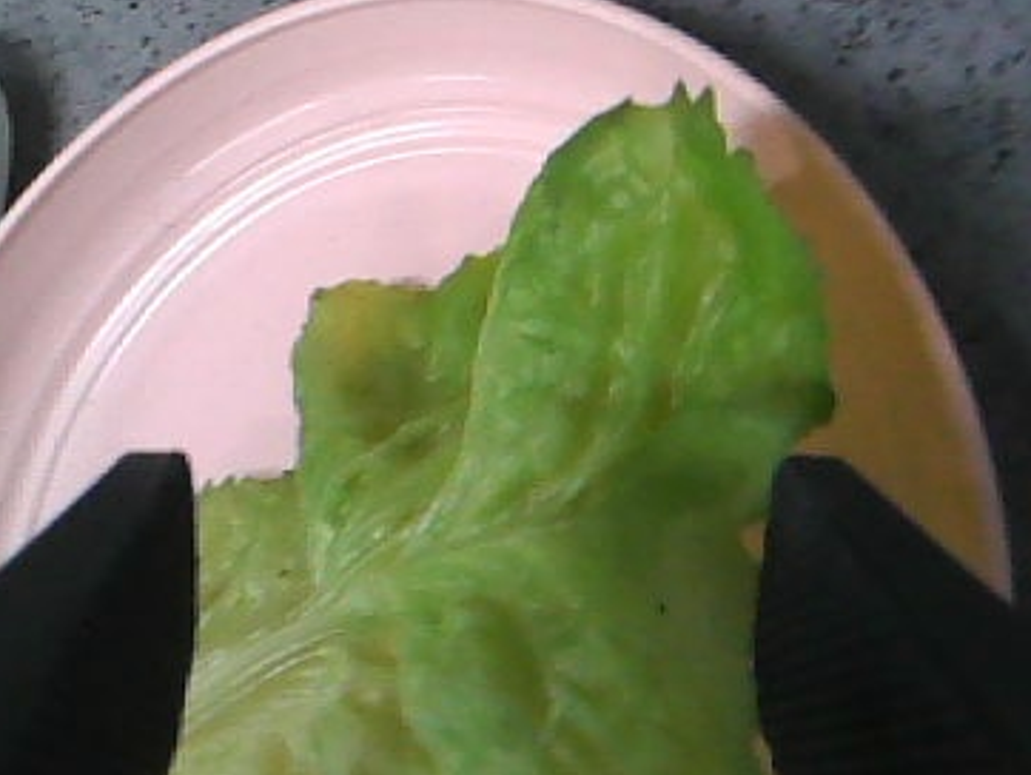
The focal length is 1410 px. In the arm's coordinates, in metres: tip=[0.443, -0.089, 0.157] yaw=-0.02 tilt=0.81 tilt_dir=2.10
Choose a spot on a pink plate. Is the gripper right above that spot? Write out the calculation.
Pink plate: at (363, 135)
Spot straight below the gripper: (714, 590)
Error right in the image ≈ -0.072 m
Error up in the image ≈ 0.081 m
Image right, in the arm's axes = (cos(yaw), sin(yaw)) = (cos(-0.02), sin(-0.02)) = (1.000, -0.020)
Image up, in the arm's axes = (-sin(yaw), cos(yaw)) = (0.020, 1.000)
Move = error right · image right + error up · image up = -0.072 · (1.000, -0.020) + 0.081 · (0.020, 1.000) = (-0.070, 0.082) m
Goal = tip + move = (0.443, -0.089) + (-0.070, 0.082) = (0.373, -0.007) m
Distance to move = √((-0.070)² + 0.082²) = 0.108 m
Lined up (within 0.02 m)? 0.108 ≥ 0.02, so no
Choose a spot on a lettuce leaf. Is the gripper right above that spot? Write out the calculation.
Lettuce leaf: at (471, 642)
Spot straight below the gripper: (714, 590)
Error right in the image ≈ -0.032 m
Error up in the image ≈ -0.006 m
Image right, in the arm's axes = (cos(yaw), sin(yaw)) = (cos(-0.02), sin(-0.02)) = (1.000, -0.020)
Image up, in the arm's axes = (-sin(yaw), cos(yaw)) = (0.020, 1.000)
Move = error right · image right + error up · image up = -0.032 · (1.000, -0.020) + (-0.006) · (0.020, 1.000) = (-0.032, -0.005) m
Goal = tip + move = (0.443, -0.089) + (-0.032, -0.005) = (0.411, -0.094) m
Distance to move = √((-0.032)² + (-0.005)²) = 0.032 m
Lined up (within 0.02 m)? 0.032 ≥ 0.02, so no
